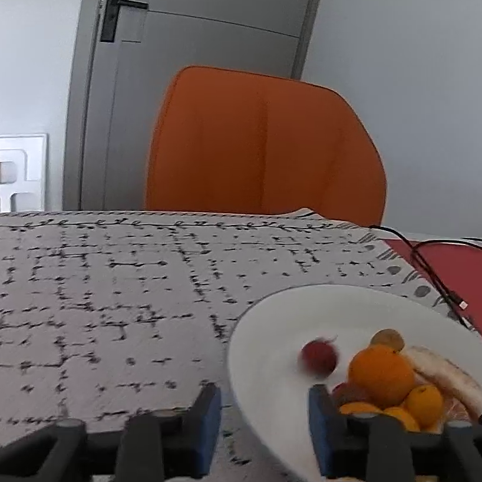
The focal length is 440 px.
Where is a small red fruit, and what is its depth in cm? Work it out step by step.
Location: (319, 357)
Edge pixels: (301, 349), (337, 366)
Size in the image = sqrt((337 - 301)**2 + (366 - 349)**2) = 40 px
Real size ~ 2.6 cm
Depth = focal length * real size / size in the image = 440 * 2.6 / 40 = 28.6 cm
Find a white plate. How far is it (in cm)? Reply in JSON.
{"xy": [271, 346], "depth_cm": 27.3}
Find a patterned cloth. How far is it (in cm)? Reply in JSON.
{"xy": [6, 310], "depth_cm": 27.2}
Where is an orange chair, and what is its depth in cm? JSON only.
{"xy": [265, 145], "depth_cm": 77.1}
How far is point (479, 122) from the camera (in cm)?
90.8
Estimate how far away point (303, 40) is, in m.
1.54
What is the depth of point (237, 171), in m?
0.73
